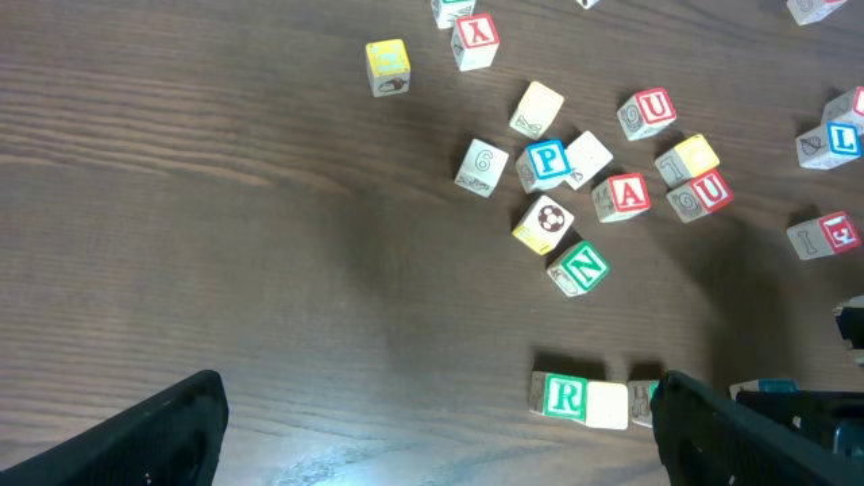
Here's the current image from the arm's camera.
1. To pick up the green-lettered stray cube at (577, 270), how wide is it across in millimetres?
38 mm.
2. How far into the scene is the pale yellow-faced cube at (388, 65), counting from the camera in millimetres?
340 mm.
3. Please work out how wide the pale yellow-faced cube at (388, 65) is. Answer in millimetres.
34 mm.
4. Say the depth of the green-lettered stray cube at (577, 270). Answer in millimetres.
321 mm.
